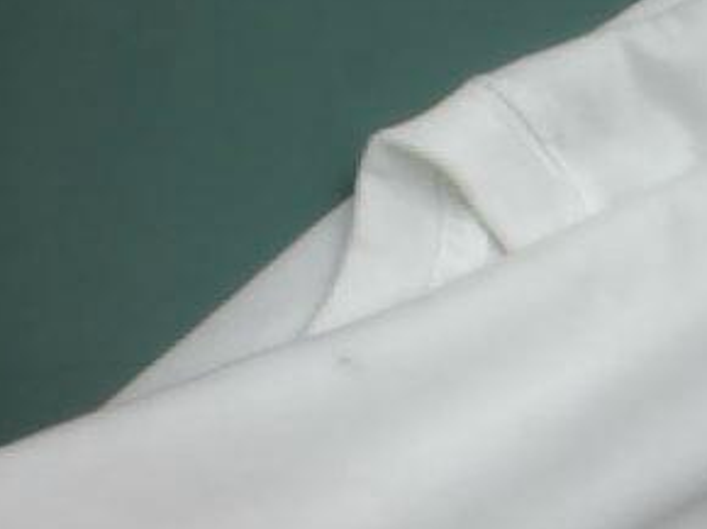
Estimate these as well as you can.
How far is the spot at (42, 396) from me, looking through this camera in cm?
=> About 22.1 centimeters.
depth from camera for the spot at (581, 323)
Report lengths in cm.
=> 22.0 centimeters.
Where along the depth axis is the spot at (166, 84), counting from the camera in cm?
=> Depth: 23.6 centimeters.
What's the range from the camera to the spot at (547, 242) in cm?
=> Close to 22.4 centimeters.
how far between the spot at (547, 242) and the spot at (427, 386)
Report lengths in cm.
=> It comes to 3.6 centimeters.
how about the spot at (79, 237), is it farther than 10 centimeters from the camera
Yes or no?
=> yes
